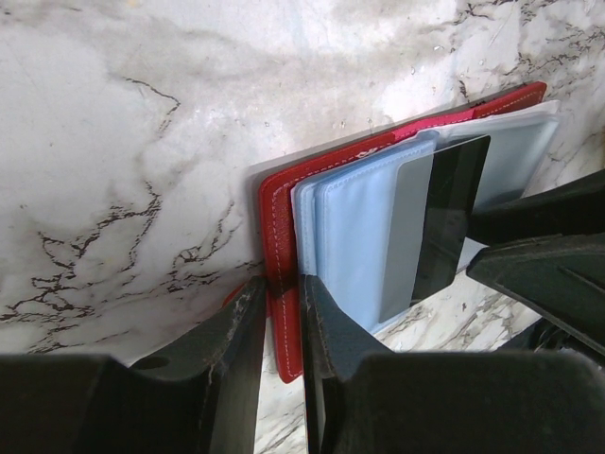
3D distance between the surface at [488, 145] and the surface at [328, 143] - 82 mm
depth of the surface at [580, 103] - 239 mm
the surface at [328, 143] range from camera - 141 mm
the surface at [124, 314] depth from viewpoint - 125 mm
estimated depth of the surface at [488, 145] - 178 mm
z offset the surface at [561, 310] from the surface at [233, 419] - 109 mm
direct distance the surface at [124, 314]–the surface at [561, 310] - 179 mm
